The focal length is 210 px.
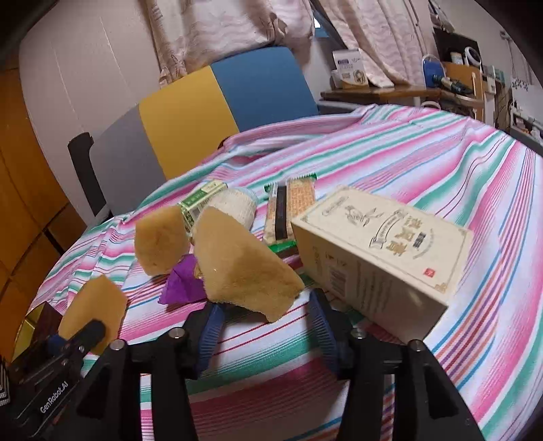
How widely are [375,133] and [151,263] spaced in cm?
40.7

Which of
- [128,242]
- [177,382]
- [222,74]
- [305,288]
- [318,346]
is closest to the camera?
[177,382]

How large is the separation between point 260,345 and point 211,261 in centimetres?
6.1

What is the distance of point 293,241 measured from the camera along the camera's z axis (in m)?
0.164

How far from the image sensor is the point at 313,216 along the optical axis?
0.117m

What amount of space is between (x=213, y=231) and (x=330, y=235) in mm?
64

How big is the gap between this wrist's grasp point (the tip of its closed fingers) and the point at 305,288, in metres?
0.028

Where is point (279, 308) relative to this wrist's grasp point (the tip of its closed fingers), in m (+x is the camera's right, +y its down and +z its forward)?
(0.007, 0.008, -0.005)

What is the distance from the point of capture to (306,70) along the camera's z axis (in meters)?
0.918

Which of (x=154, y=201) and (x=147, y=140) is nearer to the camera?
(x=154, y=201)

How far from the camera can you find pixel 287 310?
13.0 centimetres

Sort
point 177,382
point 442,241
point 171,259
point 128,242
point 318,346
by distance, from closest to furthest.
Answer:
point 177,382 → point 442,241 → point 318,346 → point 171,259 → point 128,242

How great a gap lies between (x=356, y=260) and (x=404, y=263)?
0.076 ft

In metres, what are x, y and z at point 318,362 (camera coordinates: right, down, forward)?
(0.029, 0.070, 0.098)

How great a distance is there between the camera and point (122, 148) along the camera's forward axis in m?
0.734

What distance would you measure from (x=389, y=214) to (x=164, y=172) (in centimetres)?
92.0

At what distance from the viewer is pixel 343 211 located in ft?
0.369

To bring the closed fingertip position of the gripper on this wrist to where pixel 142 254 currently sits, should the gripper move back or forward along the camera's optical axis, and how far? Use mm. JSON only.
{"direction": "forward", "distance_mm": 35}

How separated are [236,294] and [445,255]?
0.103 m

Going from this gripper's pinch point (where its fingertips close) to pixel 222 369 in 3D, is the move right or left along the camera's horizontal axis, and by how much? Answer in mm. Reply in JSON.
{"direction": "left", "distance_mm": 29}

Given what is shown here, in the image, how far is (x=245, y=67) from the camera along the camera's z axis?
680mm

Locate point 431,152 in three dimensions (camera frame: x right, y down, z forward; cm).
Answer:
(24.2, -12.4, 21.7)

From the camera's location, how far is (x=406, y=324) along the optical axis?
0.256 feet

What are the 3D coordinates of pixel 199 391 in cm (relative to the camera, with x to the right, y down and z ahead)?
(-4.3, 9.8, 10.0)

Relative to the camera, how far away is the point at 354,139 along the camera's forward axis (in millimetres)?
318

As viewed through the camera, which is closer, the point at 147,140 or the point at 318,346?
the point at 318,346

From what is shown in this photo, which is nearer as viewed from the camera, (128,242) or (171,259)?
(171,259)
